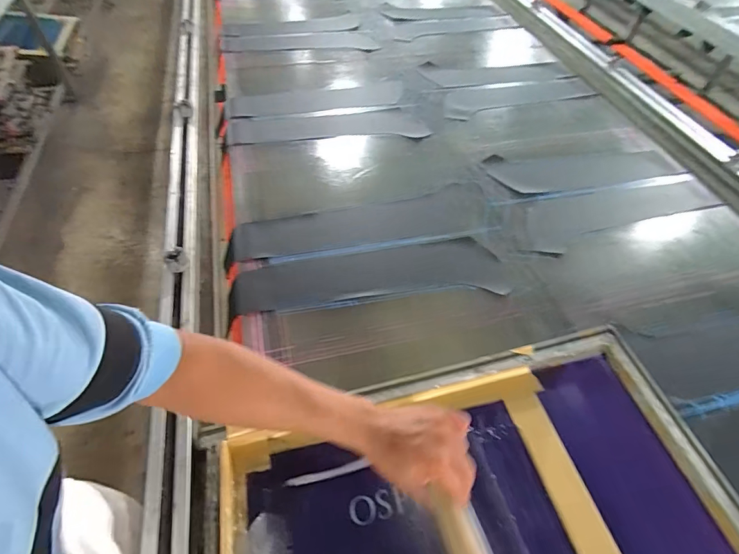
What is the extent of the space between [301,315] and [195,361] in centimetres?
32.1

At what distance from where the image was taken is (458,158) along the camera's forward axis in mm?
1001

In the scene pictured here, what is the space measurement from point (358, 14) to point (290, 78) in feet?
1.710

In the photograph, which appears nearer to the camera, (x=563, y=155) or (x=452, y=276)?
(x=452, y=276)

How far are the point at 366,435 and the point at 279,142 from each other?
81.2 centimetres

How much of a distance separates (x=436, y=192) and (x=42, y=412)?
31.75 inches

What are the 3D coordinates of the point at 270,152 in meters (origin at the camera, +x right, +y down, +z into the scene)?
(-0.245, -0.308, 0.975)

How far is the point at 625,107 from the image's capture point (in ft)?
3.789

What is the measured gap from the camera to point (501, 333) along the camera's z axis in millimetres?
695

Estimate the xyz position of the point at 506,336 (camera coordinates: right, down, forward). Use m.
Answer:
(0.240, 0.105, 0.692)

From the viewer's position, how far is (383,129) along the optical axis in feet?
3.450

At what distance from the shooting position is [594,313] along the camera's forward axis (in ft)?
2.345

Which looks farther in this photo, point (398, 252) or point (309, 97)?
point (309, 97)

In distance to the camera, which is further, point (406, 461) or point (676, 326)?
point (676, 326)

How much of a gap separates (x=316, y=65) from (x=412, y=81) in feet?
1.074

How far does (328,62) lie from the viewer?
1.315 metres

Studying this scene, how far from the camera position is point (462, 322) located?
70.3cm

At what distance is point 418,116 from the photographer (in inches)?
43.12

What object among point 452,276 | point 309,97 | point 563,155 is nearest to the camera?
point 452,276

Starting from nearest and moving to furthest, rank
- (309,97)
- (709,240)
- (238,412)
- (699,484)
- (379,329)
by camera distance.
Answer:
(238,412)
(699,484)
(379,329)
(709,240)
(309,97)

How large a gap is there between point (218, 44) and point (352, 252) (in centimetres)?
102.8

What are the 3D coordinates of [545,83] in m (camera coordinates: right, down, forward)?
(0.566, -0.619, 1.260)

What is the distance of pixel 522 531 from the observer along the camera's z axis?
0.470 meters
